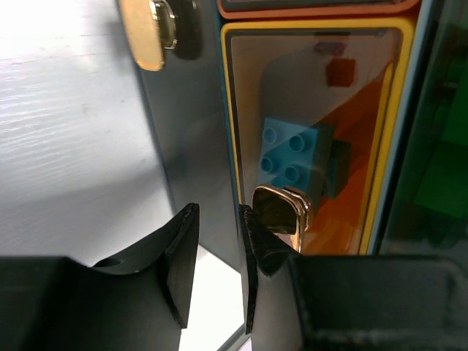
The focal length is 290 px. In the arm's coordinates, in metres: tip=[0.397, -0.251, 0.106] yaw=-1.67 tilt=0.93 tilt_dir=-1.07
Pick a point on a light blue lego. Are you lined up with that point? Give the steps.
Light blue lego: pixel (295, 153)
Where the gripper would land if lowered straight down: (129, 168)
Offset right in the image ≈ 0.014 m
Offset up in the image ≈ 0.036 m
Image right, in the arm's axes = (cos(yaw), sin(yaw)) = (cos(-1.67), sin(-1.67)) = (-0.099, -0.995)
Image up, in the arm's axes = (-sin(yaw), cos(yaw)) = (0.995, -0.099)
Move = offset right · image right + offset up · image up = 0.014 · (-0.099, -0.995) + 0.036 · (0.995, -0.099) = (0.034, -0.017) m
New position = tip + move = (0.397, -0.251) + (0.034, -0.017) = (0.431, -0.268) m
Distance to move = √(0.034² + (-0.017)²) = 0.038 m
Lined up (within 0.02 m)? 0.038 ≥ 0.02, so no
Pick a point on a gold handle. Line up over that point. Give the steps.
Gold handle: pixel (148, 20)
Where the gripper would land if lowered straight down: (129, 168)
Offset right in the image ≈ -0.009 m, after correcting for the viewing angle (in raw pixels, the point is right of the landing spot)
Offset up in the image ≈ 0.090 m
Image right, in the arm's axes = (cos(yaw), sin(yaw)) = (cos(-1.67), sin(-1.67)) = (-0.099, -0.995)
Image up, in the arm's axes = (-sin(yaw), cos(yaw)) = (0.995, -0.099)
Move = offset right · image right + offset up · image up = -0.009 · (-0.099, -0.995) + 0.090 · (0.995, -0.099) = (0.090, 0.000) m
New position = tip + move = (0.397, -0.251) + (0.090, 0.000) = (0.487, -0.251) m
Distance to move = √(0.090² + 0.000²) = 0.090 m
Lined up to begin with (within 0.02 m)? 0.090 ≥ 0.02, so no
